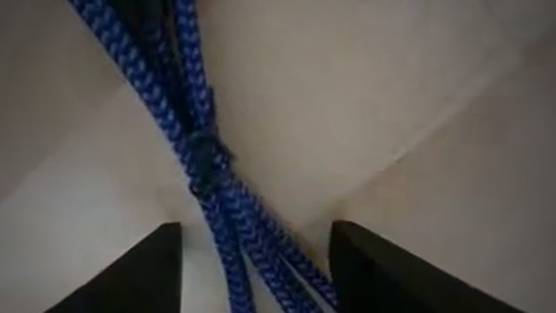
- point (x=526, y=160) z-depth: 10 centimetres
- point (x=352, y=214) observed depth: 10 centimetres
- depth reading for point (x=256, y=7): 8 centimetres
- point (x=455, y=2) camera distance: 8 centimetres
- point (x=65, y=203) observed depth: 9 centimetres
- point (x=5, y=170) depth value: 8 centimetres
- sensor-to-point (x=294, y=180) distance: 9 centimetres
